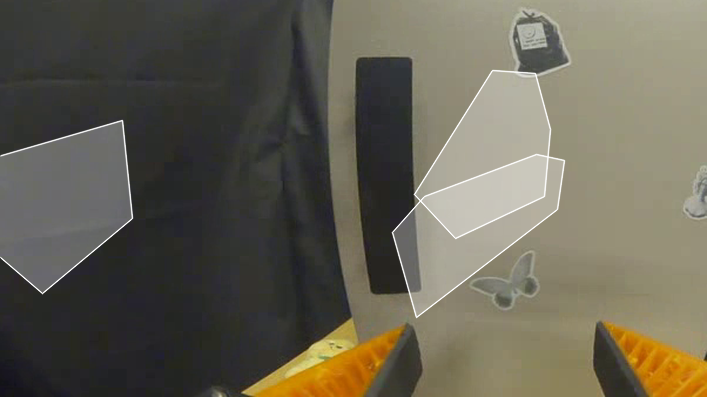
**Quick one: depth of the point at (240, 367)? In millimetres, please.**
Around 1004 millimetres

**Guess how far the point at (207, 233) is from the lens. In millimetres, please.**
Around 990 millimetres

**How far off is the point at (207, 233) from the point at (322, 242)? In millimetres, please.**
Around 337 millimetres

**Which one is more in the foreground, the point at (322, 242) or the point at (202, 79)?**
The point at (202, 79)

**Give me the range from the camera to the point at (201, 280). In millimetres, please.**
Around 964 millimetres

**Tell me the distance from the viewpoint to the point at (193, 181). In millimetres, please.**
Around 962 millimetres

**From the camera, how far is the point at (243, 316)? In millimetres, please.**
Around 1041 millimetres

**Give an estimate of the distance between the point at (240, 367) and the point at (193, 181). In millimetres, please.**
Around 589 millimetres

